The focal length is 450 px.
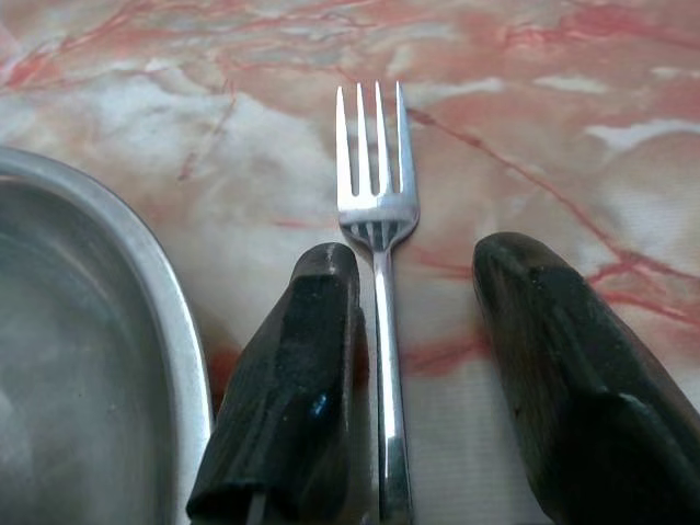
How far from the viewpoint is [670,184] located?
0.128m

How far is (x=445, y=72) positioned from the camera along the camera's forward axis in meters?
0.170

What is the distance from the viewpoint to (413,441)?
0.092 metres

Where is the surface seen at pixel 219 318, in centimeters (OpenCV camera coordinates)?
(-3.3, 1.4, 11.4)

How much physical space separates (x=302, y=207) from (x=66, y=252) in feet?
0.209

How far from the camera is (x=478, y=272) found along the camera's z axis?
4.23 inches

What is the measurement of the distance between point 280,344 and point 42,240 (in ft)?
0.283

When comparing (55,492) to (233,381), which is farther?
(55,492)

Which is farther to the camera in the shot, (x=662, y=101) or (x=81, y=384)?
(x=662, y=101)

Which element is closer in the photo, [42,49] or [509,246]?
[509,246]

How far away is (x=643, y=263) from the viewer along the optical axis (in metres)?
0.113

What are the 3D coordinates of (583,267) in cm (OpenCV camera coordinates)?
(6.0, 0.1, 11.4)

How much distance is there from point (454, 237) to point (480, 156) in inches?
1.37

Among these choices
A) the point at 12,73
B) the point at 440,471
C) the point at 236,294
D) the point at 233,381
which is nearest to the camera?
the point at 233,381

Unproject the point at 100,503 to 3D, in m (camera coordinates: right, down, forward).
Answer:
(-0.050, 0.048, 0.090)

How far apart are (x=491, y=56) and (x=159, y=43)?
0.150m

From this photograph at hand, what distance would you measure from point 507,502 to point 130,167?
5.95 inches

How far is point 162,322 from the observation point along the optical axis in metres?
0.076

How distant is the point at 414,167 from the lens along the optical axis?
14.1 cm

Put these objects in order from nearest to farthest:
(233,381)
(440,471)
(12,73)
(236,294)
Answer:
1. (233,381)
2. (440,471)
3. (236,294)
4. (12,73)

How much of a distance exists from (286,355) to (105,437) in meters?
0.059

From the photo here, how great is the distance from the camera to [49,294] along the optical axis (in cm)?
11.4

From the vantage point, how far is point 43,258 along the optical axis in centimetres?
11.6
